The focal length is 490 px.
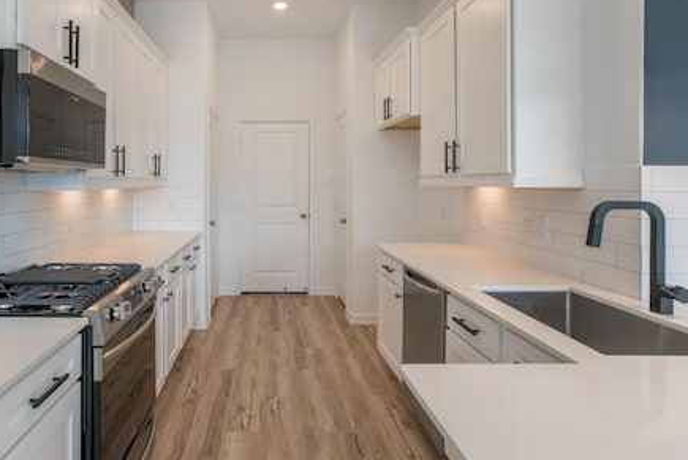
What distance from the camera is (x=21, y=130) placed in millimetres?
1488

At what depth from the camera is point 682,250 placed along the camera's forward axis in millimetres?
1936

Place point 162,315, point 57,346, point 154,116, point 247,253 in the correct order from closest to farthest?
point 57,346 → point 162,315 → point 154,116 → point 247,253

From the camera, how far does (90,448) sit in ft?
5.20

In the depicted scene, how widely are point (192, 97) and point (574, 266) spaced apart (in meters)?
3.34

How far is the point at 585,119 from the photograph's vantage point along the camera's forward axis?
7.34 ft

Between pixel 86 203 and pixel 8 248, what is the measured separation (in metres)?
1.01

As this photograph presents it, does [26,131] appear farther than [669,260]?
No

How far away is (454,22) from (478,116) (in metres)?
0.62

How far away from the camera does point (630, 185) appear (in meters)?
1.98

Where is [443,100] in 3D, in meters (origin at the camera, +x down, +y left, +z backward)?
(-0.78, -0.58, -2.95)

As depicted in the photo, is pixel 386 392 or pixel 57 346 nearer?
pixel 57 346

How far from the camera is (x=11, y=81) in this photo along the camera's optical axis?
57.6 inches

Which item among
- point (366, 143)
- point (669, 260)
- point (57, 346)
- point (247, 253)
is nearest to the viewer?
point (57, 346)

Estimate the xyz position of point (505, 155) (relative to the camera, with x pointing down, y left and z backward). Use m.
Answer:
(-0.34, -0.72, -2.28)

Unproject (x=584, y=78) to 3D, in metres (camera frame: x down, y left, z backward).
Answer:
(-0.67, -1.04, -2.23)

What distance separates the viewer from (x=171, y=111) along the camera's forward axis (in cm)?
420

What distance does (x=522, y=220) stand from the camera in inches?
111

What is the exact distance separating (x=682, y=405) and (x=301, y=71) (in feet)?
17.1

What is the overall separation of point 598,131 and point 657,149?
0.87ft

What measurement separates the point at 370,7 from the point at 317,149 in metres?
1.74

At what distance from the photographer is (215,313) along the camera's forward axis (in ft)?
16.1

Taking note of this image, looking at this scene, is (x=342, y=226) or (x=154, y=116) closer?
(x=154, y=116)
